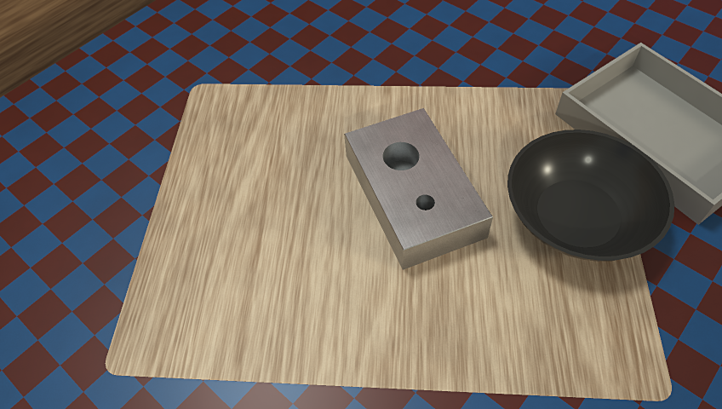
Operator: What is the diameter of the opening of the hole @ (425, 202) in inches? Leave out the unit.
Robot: 0.5
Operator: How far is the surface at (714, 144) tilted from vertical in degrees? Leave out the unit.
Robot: 90
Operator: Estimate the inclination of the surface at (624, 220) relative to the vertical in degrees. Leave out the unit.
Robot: 57
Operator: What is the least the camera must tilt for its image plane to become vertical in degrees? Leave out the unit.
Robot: 55
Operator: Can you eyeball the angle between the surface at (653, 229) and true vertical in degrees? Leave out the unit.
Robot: 30
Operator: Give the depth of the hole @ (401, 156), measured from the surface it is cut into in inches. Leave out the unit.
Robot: 0.9
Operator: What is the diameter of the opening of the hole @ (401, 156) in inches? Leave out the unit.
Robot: 1.1
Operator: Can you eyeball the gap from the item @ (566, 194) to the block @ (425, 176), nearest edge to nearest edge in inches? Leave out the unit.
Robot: 0.6
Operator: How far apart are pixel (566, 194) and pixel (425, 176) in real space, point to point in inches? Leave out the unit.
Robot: 4.4
